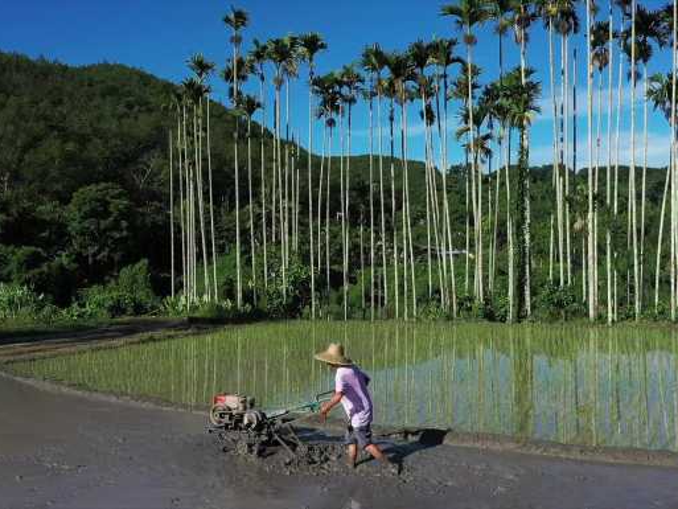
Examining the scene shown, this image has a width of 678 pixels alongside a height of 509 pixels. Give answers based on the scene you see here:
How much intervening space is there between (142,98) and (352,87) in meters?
52.0

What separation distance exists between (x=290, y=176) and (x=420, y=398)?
52788 millimetres

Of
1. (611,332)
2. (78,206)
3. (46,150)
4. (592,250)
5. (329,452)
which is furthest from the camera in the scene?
(46,150)

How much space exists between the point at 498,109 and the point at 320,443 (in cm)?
2156

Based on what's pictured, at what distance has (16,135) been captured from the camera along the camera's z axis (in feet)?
181

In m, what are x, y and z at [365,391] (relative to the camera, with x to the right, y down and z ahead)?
(0.26, 1.32, 6.95)

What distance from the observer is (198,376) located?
13675 millimetres

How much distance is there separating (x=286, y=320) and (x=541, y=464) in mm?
20712

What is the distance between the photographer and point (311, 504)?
611cm

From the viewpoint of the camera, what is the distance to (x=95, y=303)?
31.0 m

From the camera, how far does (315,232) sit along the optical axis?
48753 mm

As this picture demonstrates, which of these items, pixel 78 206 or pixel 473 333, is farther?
pixel 78 206

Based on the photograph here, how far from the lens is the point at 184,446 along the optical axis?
326 inches

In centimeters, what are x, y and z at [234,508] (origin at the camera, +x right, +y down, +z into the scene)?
(-87, 212, 605)

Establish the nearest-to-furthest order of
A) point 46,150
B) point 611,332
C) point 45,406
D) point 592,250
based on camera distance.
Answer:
point 45,406 < point 611,332 < point 592,250 < point 46,150

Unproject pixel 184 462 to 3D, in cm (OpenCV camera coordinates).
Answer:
(-162, 217, 760)

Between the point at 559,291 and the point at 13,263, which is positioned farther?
the point at 13,263

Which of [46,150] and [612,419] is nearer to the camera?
[612,419]

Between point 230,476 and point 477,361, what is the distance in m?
7.99

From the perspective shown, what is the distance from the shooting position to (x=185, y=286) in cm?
3611

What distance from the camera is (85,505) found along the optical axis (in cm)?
624

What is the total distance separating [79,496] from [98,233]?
3975 cm

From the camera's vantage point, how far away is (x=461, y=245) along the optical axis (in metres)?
53.9
